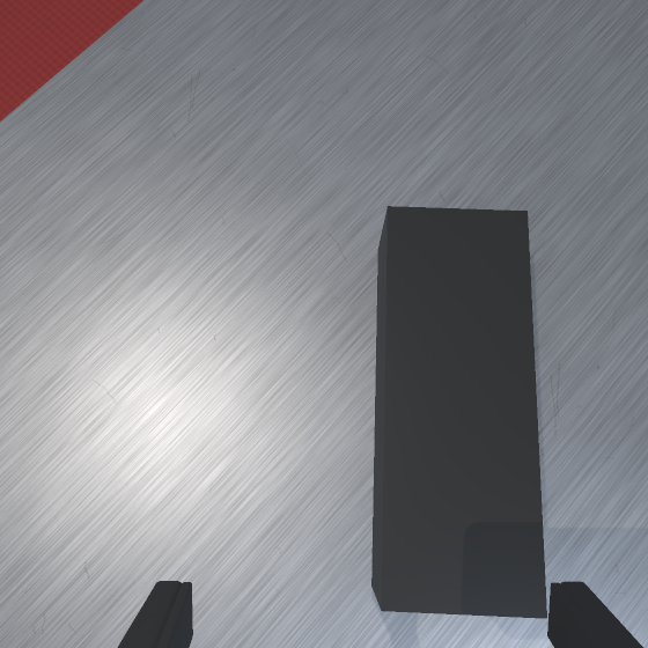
Measured from the camera, the block at (456, 417) is 21.3 centimetres away.
The depth of point (204, 350) is 26.7 centimetres.
Relative to the camera, point (42, 277) sits at a depth of 27.6 centimetres.
The camera is separated from point (238, 96) by 29.9 centimetres.
